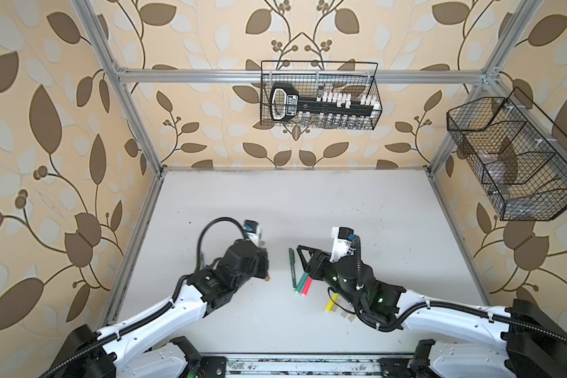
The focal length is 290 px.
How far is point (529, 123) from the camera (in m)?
0.748
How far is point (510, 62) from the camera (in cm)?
86.8
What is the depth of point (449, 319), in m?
0.500
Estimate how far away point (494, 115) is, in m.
0.861
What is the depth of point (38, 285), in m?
0.671
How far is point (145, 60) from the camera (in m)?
0.915
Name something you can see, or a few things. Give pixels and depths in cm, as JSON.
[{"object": "black socket rail tool", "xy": [329, 110], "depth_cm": 84.4}]
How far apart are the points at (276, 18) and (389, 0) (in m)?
0.309
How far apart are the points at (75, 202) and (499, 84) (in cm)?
127.9
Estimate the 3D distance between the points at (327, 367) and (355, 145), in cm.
80.6
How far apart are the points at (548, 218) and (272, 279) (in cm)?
72.9
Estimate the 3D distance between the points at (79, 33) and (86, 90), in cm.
15.3
